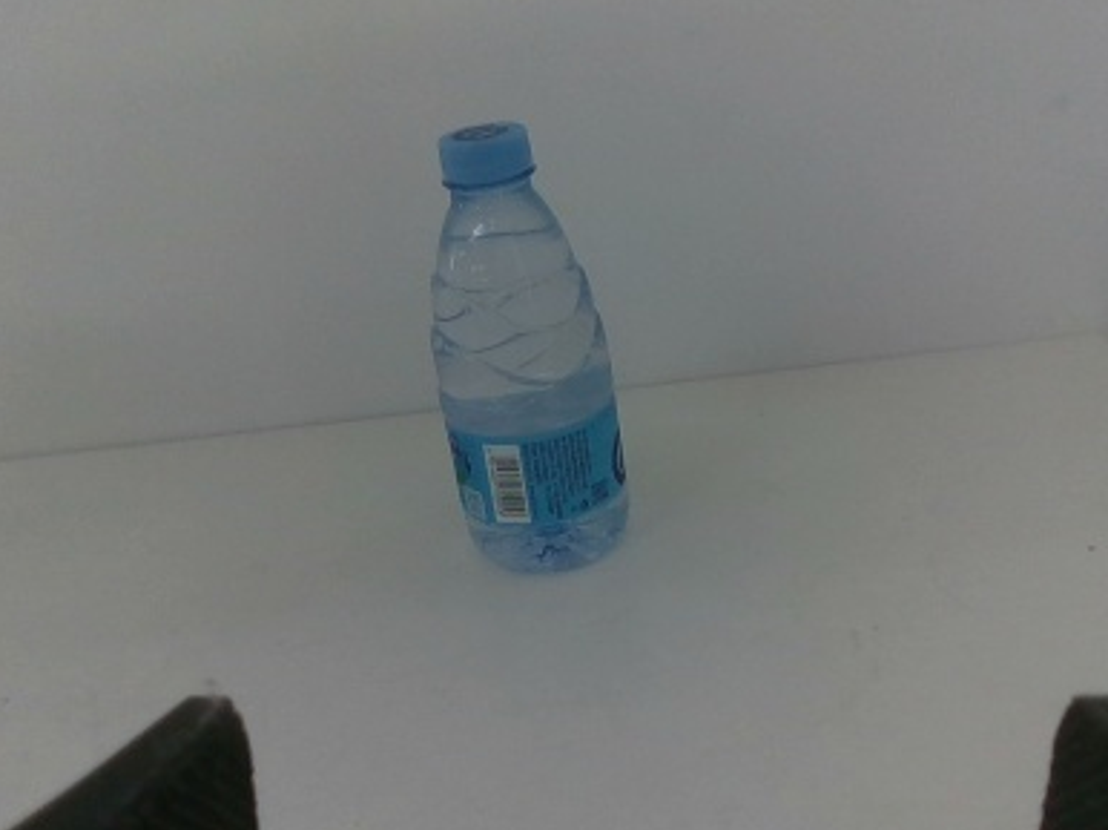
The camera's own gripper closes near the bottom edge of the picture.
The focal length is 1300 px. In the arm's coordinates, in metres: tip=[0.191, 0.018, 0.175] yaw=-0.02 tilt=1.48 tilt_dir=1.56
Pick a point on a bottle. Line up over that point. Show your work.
Bottle: at (518, 334)
Spot straight below the gripper: below the picture
Offset right in the picture: about -0.039 m
Offset up in the picture: about 0.329 m
Picture right, in the arm's axes = (cos(yaw), sin(yaw)) = (cos(-0.02), sin(-0.02)) = (1.000, -0.020)
Picture up, in the arm's axes = (-sin(yaw), cos(yaw)) = (0.020, 1.000)
Move = offset right * picture right + offset up * picture up = -0.039 * (1.000, -0.020) + 0.329 * (0.020, 1.000) = (-0.032, 0.330) m
Goal = tip + move = (0.191, 0.018) + (-0.032, 0.330) = (0.159, 0.348) m
Distance to move = sqrt((-0.032)^2 + 0.330^2) = 0.332 m
Lined up to begin with (within 0.02 m)? 0.332 >= 0.02, so no
